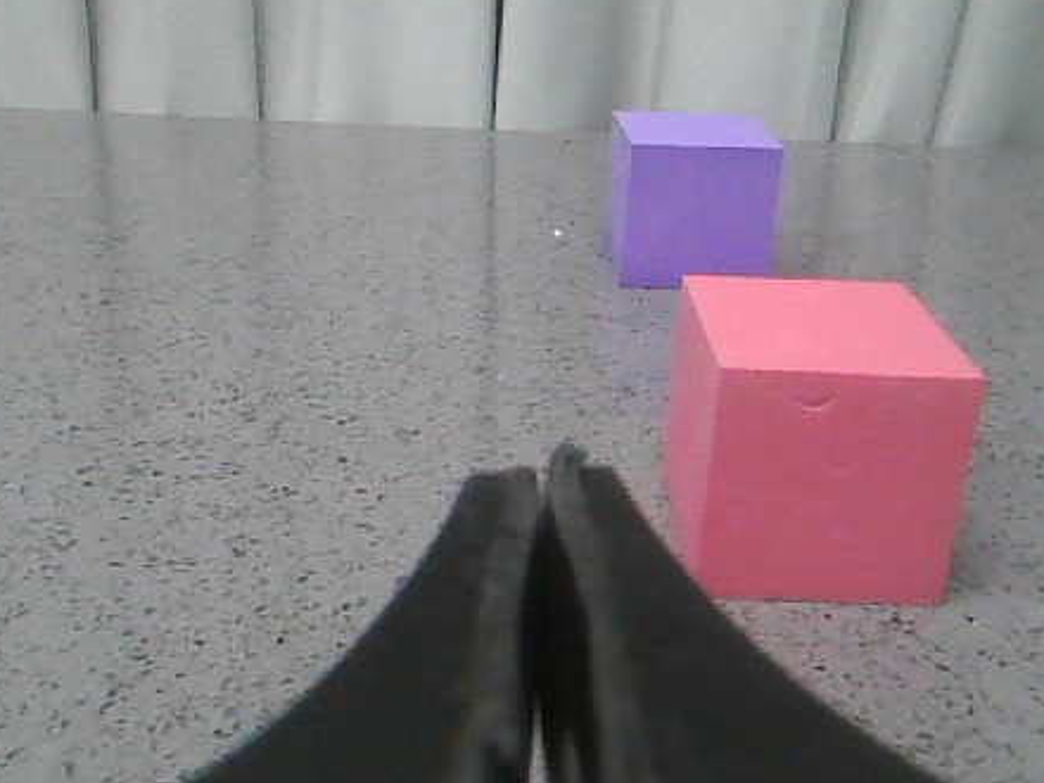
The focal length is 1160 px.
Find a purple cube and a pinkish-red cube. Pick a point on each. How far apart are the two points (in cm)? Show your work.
Purple cube: at (691, 174), depth ≈ 45.5 cm
Pinkish-red cube: at (824, 411), depth ≈ 25.9 cm
Offset in the image plane ≈ 7.0 cm
Depth offset = 45.5 − 25.9 = 19.6 cm
Total distance = √(offset in the image plane² + depth offset²) = √(7.0² + 19.6²) = 20.8 cm
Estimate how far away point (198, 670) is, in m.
0.244
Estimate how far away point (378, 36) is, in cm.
69.8
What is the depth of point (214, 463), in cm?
32.4
